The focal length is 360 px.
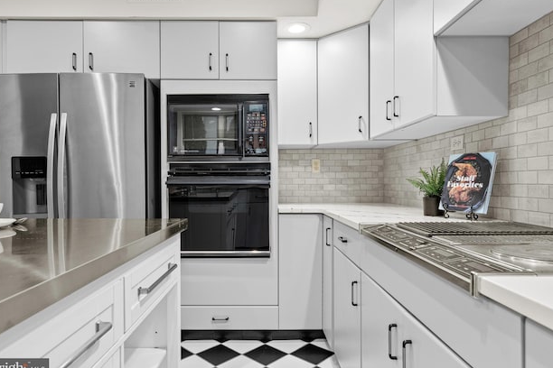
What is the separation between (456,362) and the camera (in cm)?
79

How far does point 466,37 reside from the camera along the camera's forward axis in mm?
1576

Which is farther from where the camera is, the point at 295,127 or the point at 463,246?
the point at 295,127

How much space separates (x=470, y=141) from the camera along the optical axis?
1880 millimetres

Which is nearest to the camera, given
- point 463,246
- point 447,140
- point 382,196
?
point 463,246

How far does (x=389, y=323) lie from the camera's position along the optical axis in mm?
1244

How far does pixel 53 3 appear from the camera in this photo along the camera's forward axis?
2.45 m

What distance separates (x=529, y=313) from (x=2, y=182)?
283cm

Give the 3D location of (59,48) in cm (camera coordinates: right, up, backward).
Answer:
(-151, 94, -249)

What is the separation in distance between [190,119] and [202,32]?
62cm

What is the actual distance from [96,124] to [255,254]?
1359 mm

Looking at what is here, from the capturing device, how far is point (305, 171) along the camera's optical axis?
123 inches

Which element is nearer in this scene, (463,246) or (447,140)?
(463,246)

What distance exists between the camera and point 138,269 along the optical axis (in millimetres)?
945

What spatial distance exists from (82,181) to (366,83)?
2039 millimetres

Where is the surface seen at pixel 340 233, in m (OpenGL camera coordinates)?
(0.36, -0.28, -2.04)

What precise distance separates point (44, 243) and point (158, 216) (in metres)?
1.73

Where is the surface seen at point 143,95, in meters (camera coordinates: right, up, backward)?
(-0.87, 0.58, -2.34)

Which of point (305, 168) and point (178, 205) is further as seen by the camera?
point (305, 168)

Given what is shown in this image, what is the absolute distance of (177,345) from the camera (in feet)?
4.59

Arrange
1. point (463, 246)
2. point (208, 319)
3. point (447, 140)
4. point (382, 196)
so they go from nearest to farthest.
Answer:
point (463, 246), point (447, 140), point (208, 319), point (382, 196)

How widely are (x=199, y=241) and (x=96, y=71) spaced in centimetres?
138

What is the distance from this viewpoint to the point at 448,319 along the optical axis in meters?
0.83
